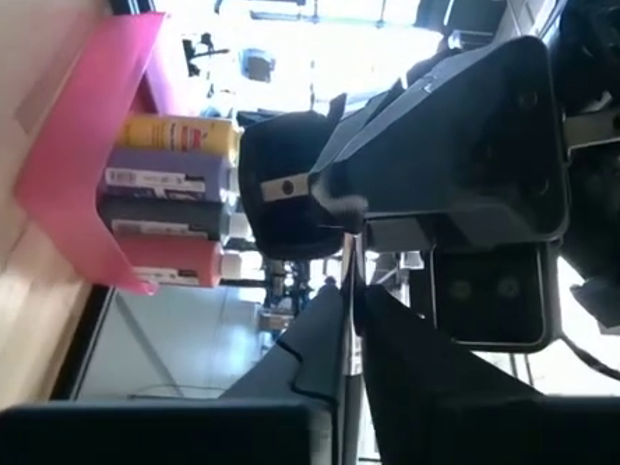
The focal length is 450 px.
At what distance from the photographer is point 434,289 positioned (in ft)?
0.611

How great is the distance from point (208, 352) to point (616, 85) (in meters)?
4.668

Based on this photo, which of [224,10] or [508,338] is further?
[224,10]

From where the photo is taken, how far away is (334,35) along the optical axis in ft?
14.021

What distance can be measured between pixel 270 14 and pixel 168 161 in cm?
409.2

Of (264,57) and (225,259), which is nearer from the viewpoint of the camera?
(225,259)

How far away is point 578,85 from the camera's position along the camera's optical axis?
0.136 m

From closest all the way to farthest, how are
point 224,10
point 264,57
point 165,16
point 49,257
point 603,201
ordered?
point 603,201, point 49,257, point 165,16, point 224,10, point 264,57

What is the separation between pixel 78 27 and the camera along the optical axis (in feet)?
1.391

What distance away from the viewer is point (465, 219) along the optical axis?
0.138 meters

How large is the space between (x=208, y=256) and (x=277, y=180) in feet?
0.932

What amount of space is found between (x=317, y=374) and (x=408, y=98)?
8.4cm

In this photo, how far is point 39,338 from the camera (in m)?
0.403

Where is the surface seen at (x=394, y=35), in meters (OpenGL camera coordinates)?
(0.819, 1.905, -4.358)

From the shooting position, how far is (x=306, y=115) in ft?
0.630

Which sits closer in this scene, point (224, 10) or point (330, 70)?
point (224, 10)

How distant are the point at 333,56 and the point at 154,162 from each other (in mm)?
4296

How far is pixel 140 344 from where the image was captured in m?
2.858

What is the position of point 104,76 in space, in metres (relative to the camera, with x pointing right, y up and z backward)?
(-0.184, 0.140, -0.407)

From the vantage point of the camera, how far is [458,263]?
18.4cm

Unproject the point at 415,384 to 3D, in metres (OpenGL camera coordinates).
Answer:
(0.015, -0.022, -0.065)

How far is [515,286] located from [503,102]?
7.9 centimetres

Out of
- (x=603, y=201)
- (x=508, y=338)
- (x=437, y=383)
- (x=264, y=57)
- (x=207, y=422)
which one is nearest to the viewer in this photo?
(x=207, y=422)
